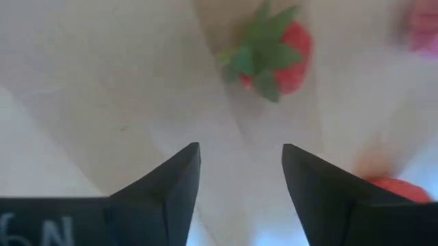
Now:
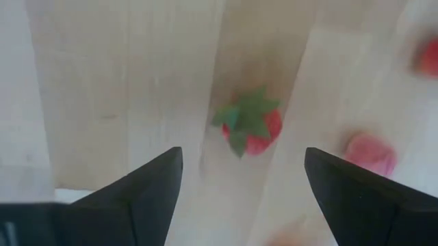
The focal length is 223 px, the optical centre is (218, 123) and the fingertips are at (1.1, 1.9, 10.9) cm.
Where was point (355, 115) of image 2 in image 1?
out of view
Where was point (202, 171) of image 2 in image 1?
[243, 133]
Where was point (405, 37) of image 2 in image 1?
out of view
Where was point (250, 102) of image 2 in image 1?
[257, 31]
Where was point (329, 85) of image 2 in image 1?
out of view
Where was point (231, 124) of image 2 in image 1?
[249, 69]
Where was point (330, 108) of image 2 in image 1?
out of view
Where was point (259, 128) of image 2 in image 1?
[283, 55]
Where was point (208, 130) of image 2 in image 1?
[227, 89]
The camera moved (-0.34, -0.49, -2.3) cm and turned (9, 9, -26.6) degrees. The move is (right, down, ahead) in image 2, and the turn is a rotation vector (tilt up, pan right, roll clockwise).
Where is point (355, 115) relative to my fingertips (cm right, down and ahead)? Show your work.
In image 1: out of view, so can't triangulate
Depth ≈ 14.3 cm
Right of the camera = (x - centre x) × depth / focal length = (355 - 218) × 14.3 / 223 = 8.8 cm
Down from the camera = (y - centre y) × depth / focal length = (115 - 123) × 14.3 / 223 = -0.5 cm
From the fingertips = (right, down, depth) - fingertips = (8.8, -0.5, 14.3) - (1.1, 1.9, 10.9) = (7.7, -2.4, 3.4) cm
Would closing now pinch that exact spot? no
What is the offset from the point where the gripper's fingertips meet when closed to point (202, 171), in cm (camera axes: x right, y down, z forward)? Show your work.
In image 1: (243, 133)
Lens distortion: small
Corrected for the turn = (243, 133) rotated by (-9, -9, 26.6) degrees = (194, 170)
Parallax in x = 194 - 202 = -8 px, too small to triangulate
Depth ≈ 14.8 cm
Right of the camera = (x - centre x) × depth / focal length = (202 - 218) × 14.8 / 223 = -1.1 cm
Down from the camera = (y - centre y) × depth / focal length = (171 - 123) × 14.8 / 223 = 3.2 cm
From the fingertips = (right, down, depth) - fingertips = (-1.1, 3.2, 14.8) - (1.1, 1.9, 10.9) = (-2.2, 1.3, 3.9) cm
Would closing now pinch that exact spot? no
